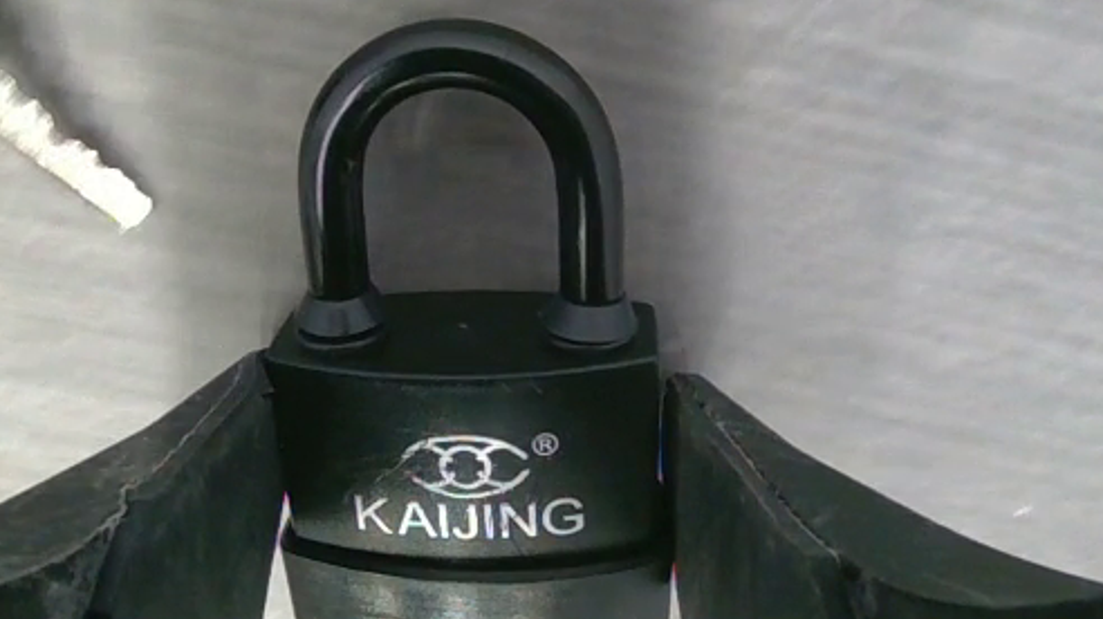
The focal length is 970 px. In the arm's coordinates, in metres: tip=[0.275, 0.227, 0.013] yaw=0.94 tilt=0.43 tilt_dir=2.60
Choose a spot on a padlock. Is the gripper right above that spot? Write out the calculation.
Padlock: at (476, 539)
Where the gripper would land: (478, 388)
Offset right in the image ≈ 0.001 m
Offset up in the image ≈ -0.008 m
Image right, in the arm's axes = (cos(yaw), sin(yaw)) = (cos(0.94), sin(0.94)) = (0.590, 0.808)
Image up, in the arm's axes = (-sin(yaw), cos(yaw)) = (-0.808, 0.590)
Move = offset right × image right + offset up × image up = 0.001 × (0.590, 0.808) + (-0.008) × (-0.808, 0.590) = (0.007, -0.004) m
Goal = tip + move = (0.275, 0.227) + (0.007, -0.004) = (0.282, 0.223) m
Length of the move = √(0.007² + (-0.004)²) = 0.008 m
Lined up (within 0.02 m)? 0.008 < 0.02, so yes
